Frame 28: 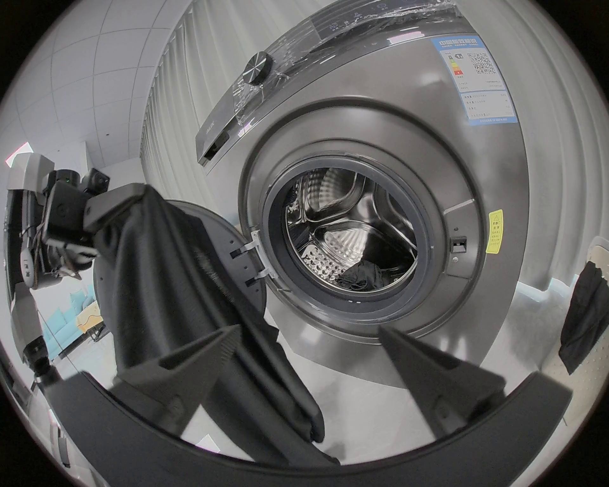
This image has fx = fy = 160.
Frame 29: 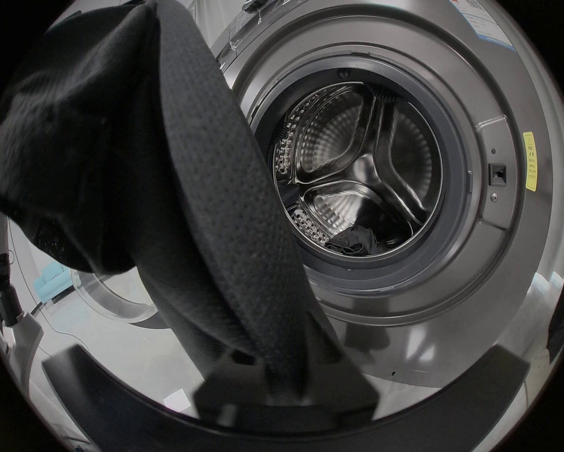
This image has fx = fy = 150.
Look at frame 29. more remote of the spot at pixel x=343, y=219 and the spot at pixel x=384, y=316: the spot at pixel x=343, y=219
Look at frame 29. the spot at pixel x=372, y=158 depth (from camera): 352 millimeters
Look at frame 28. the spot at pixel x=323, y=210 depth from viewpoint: 590 millimeters
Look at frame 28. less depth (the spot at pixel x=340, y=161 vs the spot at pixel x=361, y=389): the spot at pixel x=340, y=161
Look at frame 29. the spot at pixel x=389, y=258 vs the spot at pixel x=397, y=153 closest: the spot at pixel x=389, y=258
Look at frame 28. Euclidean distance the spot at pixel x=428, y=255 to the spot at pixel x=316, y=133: 229 millimeters
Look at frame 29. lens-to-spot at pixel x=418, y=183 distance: 308 millimeters
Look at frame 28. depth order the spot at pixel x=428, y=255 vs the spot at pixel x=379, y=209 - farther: the spot at pixel x=379, y=209
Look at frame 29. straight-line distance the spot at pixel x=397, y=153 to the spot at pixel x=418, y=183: 97 millimeters
